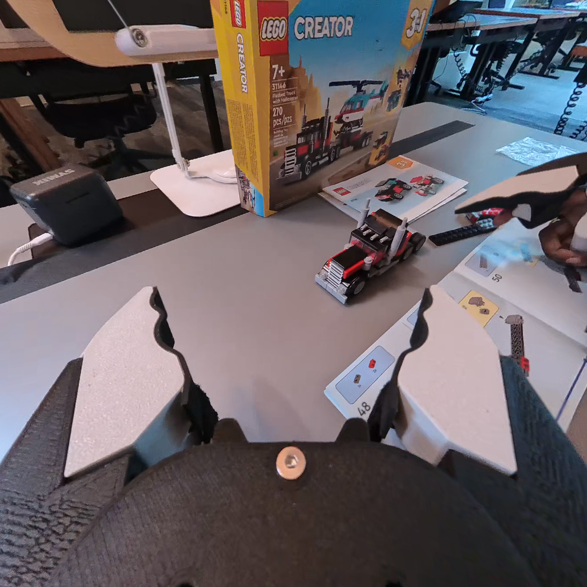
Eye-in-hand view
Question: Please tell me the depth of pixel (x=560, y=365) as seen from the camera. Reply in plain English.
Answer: The range from the camera to pixel (x=560, y=365) is 19.8 cm.

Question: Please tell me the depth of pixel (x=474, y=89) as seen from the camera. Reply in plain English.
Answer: The range from the camera to pixel (x=474, y=89) is 311.0 cm.

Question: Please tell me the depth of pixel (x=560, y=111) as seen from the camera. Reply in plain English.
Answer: The range from the camera to pixel (x=560, y=111) is 294.8 cm.

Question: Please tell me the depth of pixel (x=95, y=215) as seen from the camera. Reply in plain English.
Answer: The range from the camera to pixel (x=95, y=215) is 28.4 cm.

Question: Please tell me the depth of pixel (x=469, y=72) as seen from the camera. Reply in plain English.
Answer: The range from the camera to pixel (x=469, y=72) is 319.7 cm.

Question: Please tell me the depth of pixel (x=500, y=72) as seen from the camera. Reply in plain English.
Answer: The range from the camera to pixel (x=500, y=72) is 378.8 cm.

